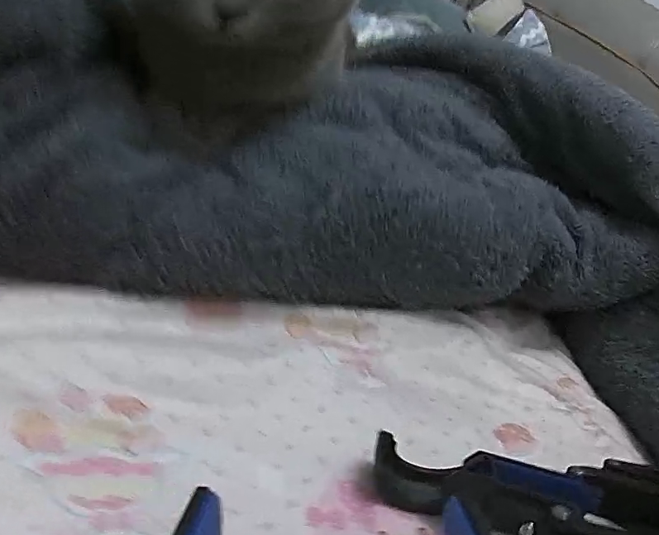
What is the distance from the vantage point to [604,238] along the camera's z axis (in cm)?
33.2

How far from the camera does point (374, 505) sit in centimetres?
17.6

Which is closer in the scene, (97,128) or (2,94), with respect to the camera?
(2,94)

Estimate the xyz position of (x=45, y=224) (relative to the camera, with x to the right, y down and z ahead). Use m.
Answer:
(-0.113, -0.022, 0.183)

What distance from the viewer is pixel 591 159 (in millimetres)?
353

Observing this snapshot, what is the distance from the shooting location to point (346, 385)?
0.734ft

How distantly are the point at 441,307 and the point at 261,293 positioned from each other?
118 mm

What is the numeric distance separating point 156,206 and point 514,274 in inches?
8.40

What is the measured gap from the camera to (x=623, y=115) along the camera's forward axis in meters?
0.34

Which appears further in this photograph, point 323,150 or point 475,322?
point 475,322

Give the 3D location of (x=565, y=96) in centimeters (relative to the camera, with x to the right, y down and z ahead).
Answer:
(18.0, -14.1, 35.3)

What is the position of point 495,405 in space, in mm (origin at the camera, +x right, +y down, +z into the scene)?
(91, 72, 259)

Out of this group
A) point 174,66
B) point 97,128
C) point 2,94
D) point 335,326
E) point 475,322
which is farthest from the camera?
point 475,322

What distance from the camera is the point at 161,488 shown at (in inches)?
5.71

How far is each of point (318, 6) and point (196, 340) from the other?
0.15 metres

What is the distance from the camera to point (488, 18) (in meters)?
1.42

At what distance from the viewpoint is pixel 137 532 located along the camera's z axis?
0.424ft

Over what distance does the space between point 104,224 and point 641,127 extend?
36.7cm

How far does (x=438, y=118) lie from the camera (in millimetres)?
320

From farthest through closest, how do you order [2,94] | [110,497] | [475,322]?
[475,322] → [2,94] → [110,497]

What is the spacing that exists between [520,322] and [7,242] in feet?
1.08

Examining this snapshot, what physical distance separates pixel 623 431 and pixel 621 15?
1804 mm

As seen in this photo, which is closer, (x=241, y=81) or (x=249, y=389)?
(x=249, y=389)
